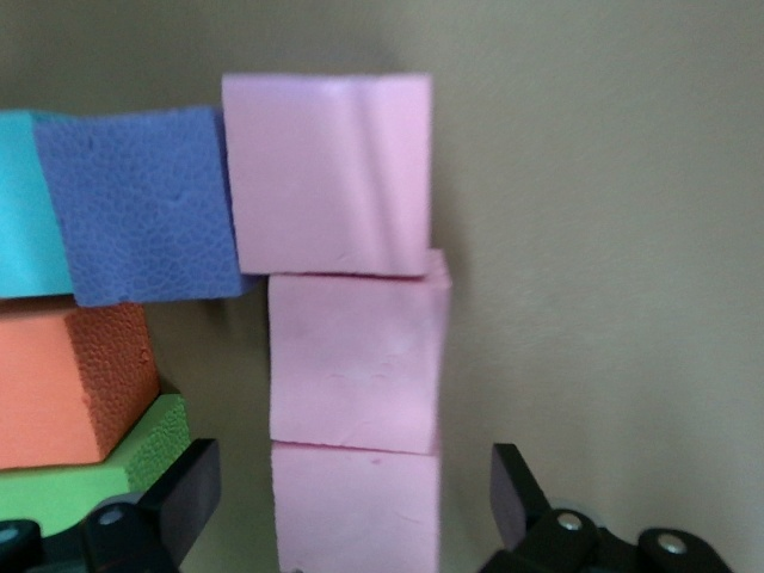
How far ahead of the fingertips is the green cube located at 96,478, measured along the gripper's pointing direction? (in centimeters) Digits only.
1.2
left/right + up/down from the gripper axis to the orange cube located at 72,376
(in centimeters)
left by 10.4 and up by 3.1
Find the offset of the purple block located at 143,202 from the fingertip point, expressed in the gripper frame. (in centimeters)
left by 6.6, up by 9.2 and back by 1.1
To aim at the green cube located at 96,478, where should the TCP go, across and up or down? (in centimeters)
left by 10.2 and down by 1.1
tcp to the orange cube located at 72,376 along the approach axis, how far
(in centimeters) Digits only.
0.6
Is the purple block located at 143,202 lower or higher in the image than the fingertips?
higher
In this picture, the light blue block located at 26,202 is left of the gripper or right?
left
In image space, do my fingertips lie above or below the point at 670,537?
above
